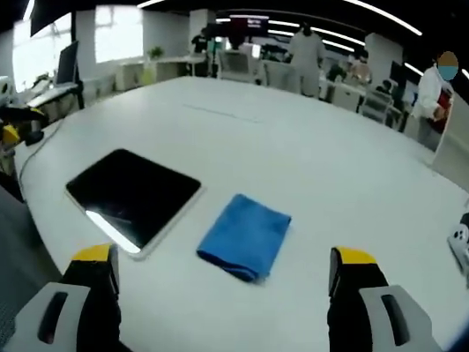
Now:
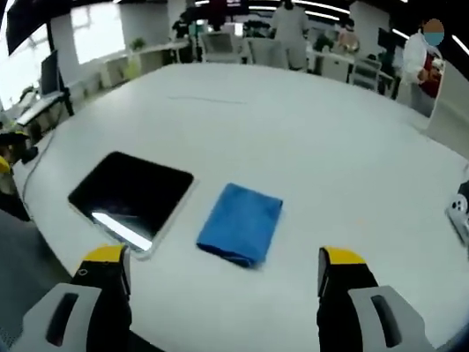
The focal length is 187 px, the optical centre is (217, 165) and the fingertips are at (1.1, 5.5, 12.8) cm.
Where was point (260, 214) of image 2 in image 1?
[267, 228]
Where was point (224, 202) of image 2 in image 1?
[230, 212]
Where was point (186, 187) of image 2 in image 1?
[192, 193]
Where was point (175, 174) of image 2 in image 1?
[182, 179]
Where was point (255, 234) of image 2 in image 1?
[260, 247]
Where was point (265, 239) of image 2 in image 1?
[271, 254]
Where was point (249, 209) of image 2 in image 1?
[255, 222]
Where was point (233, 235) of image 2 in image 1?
[237, 247]
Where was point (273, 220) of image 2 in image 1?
[280, 236]
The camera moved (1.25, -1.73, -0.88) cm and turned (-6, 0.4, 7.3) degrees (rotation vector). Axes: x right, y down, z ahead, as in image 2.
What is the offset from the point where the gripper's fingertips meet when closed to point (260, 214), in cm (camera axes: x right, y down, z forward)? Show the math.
Same point in image 1: (267, 228)
Lens distortion: too large to triangulate
Estimated depth: about 23.3 cm
Right of the camera: about 5.6 cm
Down from the camera: about 6.5 cm
From the fingertips = (right, down, depth) - fingertips = (5.6, 6.5, 23.3) - (1.1, 5.5, 12.8) = (4.5, 1.0, 10.5) cm
Between the fingers? no
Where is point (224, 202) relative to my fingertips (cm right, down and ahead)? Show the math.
Same point in image 1: (230, 212)
Lens distortion: small
With the camera's turn undone = (230, 212) rotated by (6, -0.4, -7.3) degrees = (233, 190)
Parallax in y = 190 - 202 = -12 px
Pixels from centre = 190 - 165 = 25 px
Depth = (focal length * move down - pixels from centre * move ahead) / parallax = (187 * (-1.73) - 25 * (-0.88)) / (-12) = (-323.51 - (-22)) / (-12) = -301.51 / (-12) = 25.1 cm
Right of the camera = (x - centre x) * depth / focal length = (224 - 217) * 25.1 / 187 = 0.9 cm
Down from the camera = (y - centre y) * depth / focal length = (202 - 165) * 25.1 / 187 = 5.0 cm
From the fingertips = (right, down, depth) - fingertips = (0.9, 5.0, 25.1) - (1.1, 5.5, 12.8) = (-0.2, -0.5, 12.3) cm
Between the fingers? no
